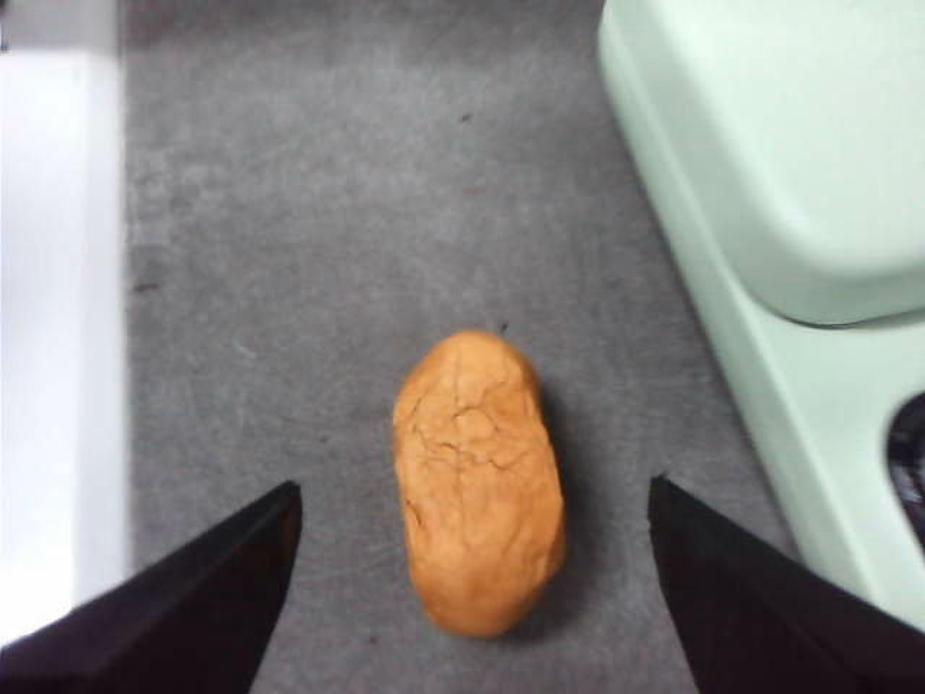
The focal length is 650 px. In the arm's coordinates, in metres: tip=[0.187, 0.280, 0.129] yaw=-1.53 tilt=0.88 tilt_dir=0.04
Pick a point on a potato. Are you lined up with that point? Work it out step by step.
Potato: pixel (477, 473)
Spot straight below the gripper: (474, 566)
Offset right in the picture ≈ 0.001 m
Offset up in the picture ≈ 0.025 m
Picture right, in the arm's axes = (cos(yaw), sin(yaw)) = (cos(-1.53), sin(-1.53)) = (0.041, -0.999)
Picture up, in the arm's axes = (-sin(yaw), cos(yaw)) = (0.999, 0.041)
Move = offset right · picture right + offset up · picture up = 0.001 · (0.041, -0.999) + 0.025 · (0.999, 0.041) = (0.025, 0.000) m
Goal = tip + move = (0.187, 0.280) + (0.025, 0.000) = (0.212, 0.280) m
Distance to move = √(0.025² + 0.000²) = 0.025 m
Lined up (within 0.02 m)? 0.025 ≥ 0.02, so no
